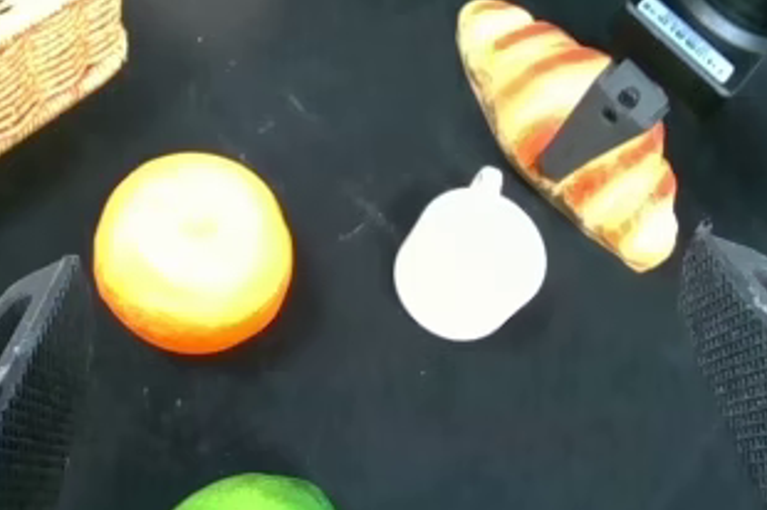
Does the small white cup located at <471, 256> measure less than 10 centimetres from side to side? (yes/no)
yes
Which one is more distant from the lens: the small white cup located at <471, 256> or the croissant located at <530, 68>?
the croissant
